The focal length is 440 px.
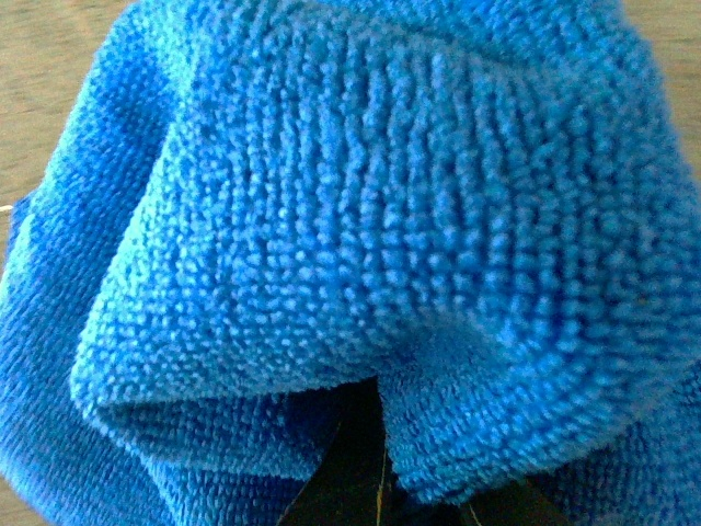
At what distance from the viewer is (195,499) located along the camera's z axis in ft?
0.249

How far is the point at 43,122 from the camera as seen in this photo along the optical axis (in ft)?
0.530

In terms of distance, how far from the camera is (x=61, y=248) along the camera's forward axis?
0.082m

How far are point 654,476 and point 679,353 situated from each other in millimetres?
35

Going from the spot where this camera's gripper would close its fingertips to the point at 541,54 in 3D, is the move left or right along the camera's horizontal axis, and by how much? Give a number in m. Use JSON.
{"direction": "right", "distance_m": 0.017}

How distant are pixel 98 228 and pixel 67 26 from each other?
0.465 feet

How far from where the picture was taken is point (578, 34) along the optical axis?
2.18 inches

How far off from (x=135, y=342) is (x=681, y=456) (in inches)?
3.59

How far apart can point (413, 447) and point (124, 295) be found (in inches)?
1.75

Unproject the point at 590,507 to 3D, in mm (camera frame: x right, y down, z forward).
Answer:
(40, 40, 72)

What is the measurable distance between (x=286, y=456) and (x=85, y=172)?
0.207ft

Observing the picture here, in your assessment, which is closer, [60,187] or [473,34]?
[473,34]

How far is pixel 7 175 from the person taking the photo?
15.8 cm

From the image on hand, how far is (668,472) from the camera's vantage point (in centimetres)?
7.4

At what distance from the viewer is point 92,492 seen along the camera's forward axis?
0.090 meters

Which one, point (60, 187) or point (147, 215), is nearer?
point (147, 215)

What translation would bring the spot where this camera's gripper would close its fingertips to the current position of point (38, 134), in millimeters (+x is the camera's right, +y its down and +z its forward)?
(-124, -72, 60)

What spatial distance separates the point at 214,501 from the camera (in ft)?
0.249

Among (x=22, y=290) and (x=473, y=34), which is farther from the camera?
(x=22, y=290)

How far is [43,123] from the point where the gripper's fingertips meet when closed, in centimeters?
15.7

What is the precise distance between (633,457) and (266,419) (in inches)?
2.38

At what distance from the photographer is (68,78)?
0.165 m

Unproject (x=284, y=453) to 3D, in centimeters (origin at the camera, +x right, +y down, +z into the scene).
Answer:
(-1.1, 2.9, 6.9)

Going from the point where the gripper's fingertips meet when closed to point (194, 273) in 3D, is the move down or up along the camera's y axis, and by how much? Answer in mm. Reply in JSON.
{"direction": "up", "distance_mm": 22}

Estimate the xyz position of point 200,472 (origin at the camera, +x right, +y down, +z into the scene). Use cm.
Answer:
(-2.6, 3.6, 7.6)
